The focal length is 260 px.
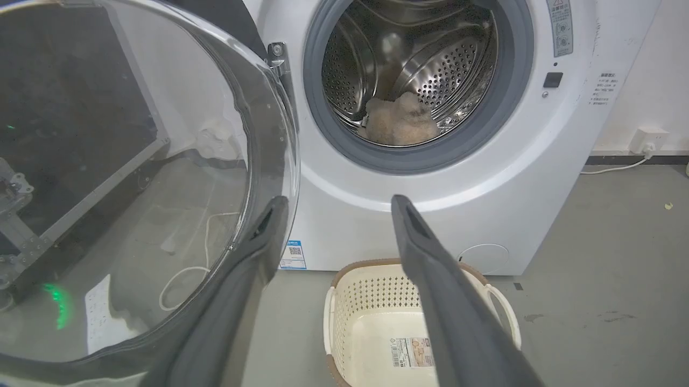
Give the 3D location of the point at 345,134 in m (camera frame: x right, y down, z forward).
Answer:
(0.003, -0.095, 0.467)

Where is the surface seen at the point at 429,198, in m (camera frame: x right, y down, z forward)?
(0.170, 0.022, 0.520)

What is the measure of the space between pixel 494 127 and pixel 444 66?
0.34 metres

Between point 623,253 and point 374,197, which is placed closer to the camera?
point 374,197

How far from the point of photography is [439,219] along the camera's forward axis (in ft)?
1.74

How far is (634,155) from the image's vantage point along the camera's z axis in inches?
38.08

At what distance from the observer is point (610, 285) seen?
1.998 feet

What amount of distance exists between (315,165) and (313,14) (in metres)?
0.24

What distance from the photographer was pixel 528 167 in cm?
44.6

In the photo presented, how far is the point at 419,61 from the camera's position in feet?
2.33

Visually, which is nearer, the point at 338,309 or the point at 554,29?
the point at 554,29

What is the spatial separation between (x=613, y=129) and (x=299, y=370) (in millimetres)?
1299

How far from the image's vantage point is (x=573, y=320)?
0.56 metres

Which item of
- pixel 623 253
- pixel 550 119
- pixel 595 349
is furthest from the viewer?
pixel 623 253

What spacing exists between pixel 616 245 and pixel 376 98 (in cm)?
79.0

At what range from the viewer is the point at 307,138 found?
46.9 cm

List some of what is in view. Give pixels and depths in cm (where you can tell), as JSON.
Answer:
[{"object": "machine", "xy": [538, 178], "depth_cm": 45.7}, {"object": "door", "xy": [135, 188]}]

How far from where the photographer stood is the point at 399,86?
74.9 centimetres
